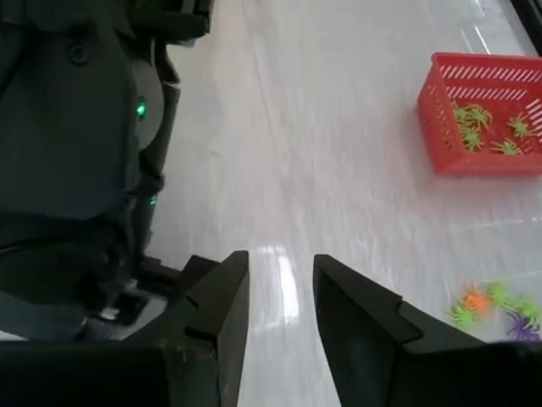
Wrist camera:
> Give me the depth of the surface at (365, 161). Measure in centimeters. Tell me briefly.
The camera is separated from the surface at (365, 161) by 36.0 centimeters.
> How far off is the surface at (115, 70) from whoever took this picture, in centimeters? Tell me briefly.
The surface at (115, 70) has a depth from the camera of 11.2 centimeters.
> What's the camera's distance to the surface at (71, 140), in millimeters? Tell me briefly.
The estimated depth of the surface at (71, 140) from the camera is 115 millimeters.
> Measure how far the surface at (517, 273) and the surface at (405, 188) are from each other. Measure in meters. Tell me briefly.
Between the surface at (517, 273) and the surface at (405, 188), the distance is 0.123 meters.
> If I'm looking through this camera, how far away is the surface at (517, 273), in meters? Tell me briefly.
The surface at (517, 273) has a depth from the camera of 0.337 meters.
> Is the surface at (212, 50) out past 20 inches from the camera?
no
